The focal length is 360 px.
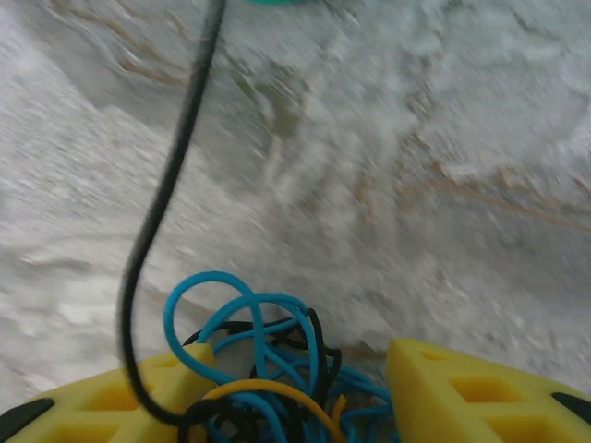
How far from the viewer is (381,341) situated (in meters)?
0.107

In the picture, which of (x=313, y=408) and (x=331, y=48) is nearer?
(x=313, y=408)

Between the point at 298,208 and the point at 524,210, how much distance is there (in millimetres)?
74

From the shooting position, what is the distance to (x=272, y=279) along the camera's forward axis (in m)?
0.111

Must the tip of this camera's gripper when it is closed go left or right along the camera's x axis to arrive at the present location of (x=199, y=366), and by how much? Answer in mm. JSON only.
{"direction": "left", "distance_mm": 22}

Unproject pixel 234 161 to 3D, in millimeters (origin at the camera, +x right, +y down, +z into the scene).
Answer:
(-21, -20, 121)

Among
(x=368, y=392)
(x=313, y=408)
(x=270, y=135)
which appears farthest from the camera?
(x=270, y=135)

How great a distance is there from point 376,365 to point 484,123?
89mm

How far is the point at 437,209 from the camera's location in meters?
0.117

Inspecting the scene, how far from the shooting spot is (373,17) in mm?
135

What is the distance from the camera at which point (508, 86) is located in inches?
5.03

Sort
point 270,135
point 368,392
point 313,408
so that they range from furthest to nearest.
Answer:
point 270,135
point 368,392
point 313,408

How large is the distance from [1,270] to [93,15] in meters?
0.098

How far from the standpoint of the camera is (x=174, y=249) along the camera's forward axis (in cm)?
11.4

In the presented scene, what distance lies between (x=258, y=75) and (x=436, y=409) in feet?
0.376

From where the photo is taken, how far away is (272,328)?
10.4 centimetres

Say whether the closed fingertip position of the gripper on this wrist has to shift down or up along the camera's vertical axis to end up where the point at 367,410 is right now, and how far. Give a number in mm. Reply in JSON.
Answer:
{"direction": "down", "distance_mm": 18}

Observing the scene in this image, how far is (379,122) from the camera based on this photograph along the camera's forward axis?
0.124 m

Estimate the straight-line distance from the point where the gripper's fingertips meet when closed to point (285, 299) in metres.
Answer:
0.017

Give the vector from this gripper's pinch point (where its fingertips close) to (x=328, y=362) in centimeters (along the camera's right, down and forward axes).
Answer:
(0.8, 0.5, 1.1)

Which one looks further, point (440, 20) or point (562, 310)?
point (440, 20)

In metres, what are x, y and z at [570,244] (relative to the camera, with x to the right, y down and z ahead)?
(0.087, 0.007, 0.114)

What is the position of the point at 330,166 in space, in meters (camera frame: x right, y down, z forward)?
(0.011, -0.018, 0.120)

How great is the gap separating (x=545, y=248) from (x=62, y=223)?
155mm

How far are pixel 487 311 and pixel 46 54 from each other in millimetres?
175

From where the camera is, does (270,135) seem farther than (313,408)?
Yes

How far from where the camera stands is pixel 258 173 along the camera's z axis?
120 millimetres
